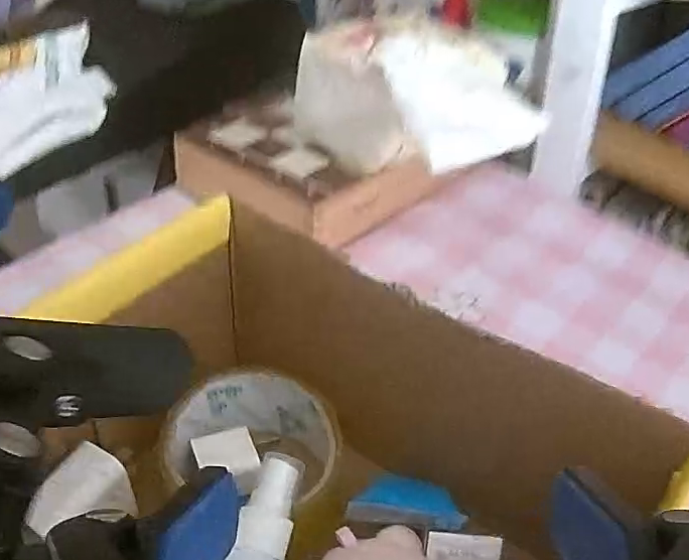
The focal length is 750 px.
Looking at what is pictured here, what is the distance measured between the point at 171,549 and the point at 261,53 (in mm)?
719

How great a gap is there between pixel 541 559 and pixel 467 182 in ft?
1.15

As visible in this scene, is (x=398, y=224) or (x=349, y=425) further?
(x=398, y=224)

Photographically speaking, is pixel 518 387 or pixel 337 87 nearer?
pixel 518 387

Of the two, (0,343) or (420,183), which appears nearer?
(0,343)

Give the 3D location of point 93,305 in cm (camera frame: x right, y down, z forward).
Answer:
(-10.4, 1.0, 30.0)

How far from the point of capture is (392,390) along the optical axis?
0.33 meters

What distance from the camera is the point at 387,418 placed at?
34.0cm

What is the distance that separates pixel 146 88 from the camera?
658 mm

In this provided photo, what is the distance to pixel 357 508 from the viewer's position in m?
0.30

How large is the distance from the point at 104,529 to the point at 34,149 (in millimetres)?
576

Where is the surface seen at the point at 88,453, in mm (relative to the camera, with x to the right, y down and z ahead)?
(-114, 75, 312)

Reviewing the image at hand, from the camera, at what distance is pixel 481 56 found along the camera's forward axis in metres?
0.50

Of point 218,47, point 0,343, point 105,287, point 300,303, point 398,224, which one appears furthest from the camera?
point 218,47

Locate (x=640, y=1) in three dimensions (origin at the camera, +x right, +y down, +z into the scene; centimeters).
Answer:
(23.1, -22.4, 53.6)

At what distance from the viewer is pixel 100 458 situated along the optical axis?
31.1 cm

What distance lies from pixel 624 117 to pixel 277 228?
40.9 centimetres

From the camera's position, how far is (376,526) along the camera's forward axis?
290 millimetres

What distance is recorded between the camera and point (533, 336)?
0.46m

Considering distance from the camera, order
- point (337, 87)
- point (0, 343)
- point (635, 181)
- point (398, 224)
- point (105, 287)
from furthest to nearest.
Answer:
1. point (635, 181)
2. point (398, 224)
3. point (337, 87)
4. point (105, 287)
5. point (0, 343)

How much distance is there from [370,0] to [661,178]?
0.42m

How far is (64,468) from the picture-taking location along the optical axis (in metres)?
0.31

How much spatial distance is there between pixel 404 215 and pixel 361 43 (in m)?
0.14
